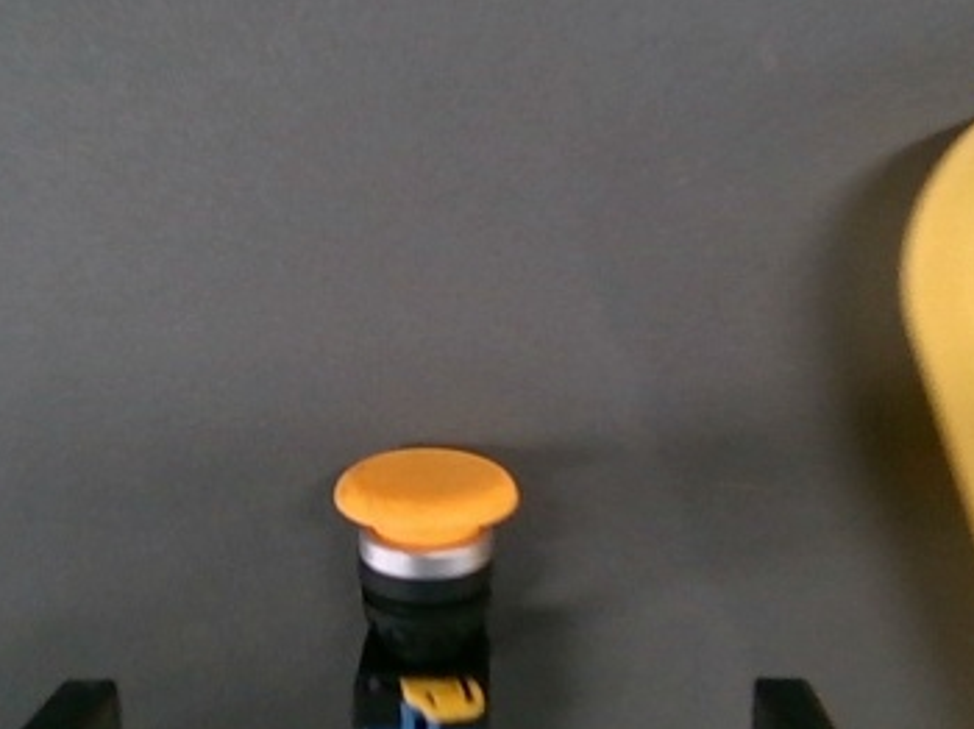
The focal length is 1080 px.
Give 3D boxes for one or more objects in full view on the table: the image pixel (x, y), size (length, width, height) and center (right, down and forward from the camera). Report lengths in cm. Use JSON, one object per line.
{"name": "orange push button switch", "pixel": [424, 502], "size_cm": [3.8, 1.5, 3.0], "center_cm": [-1.3, 2.8, 23.6]}

